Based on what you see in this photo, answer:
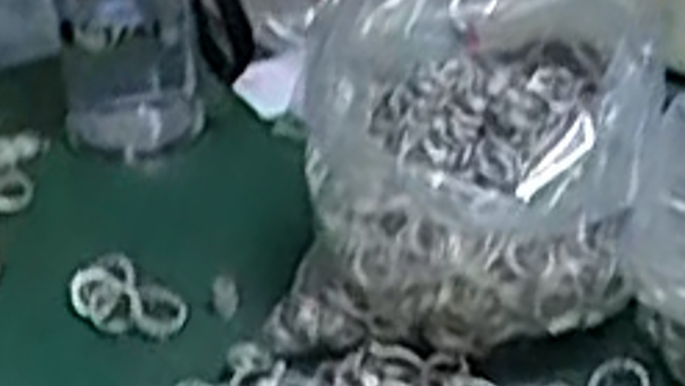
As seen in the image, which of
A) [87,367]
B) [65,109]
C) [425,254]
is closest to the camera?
[425,254]

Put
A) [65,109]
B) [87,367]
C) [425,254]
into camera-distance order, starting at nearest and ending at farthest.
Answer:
[425,254], [87,367], [65,109]

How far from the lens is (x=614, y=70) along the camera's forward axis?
629 mm

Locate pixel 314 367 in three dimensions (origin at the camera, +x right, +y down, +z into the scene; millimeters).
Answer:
(-11, 69, 631)

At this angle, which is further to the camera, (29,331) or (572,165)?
(29,331)

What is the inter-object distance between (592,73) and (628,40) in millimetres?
28

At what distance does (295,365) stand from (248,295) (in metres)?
0.05

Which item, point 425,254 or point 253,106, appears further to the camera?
point 253,106

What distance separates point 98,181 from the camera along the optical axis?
764mm

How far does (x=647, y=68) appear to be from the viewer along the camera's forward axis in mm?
633

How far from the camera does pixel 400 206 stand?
1.928 feet

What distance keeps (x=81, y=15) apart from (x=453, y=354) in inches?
10.14

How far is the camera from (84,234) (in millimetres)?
706

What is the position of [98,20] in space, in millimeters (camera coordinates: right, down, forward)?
(-117, -82, 754)

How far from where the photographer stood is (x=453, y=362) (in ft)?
2.06

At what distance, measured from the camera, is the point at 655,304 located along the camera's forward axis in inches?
23.30

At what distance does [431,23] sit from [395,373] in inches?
5.69

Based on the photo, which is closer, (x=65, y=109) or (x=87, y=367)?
(x=87, y=367)

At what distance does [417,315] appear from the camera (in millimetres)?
604

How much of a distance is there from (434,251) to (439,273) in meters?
0.01

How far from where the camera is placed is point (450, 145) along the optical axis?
0.60 m

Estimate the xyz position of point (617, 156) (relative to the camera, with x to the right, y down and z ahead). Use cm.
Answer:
(10.7, -1.4, 61.3)

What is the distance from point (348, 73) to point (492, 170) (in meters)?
0.08
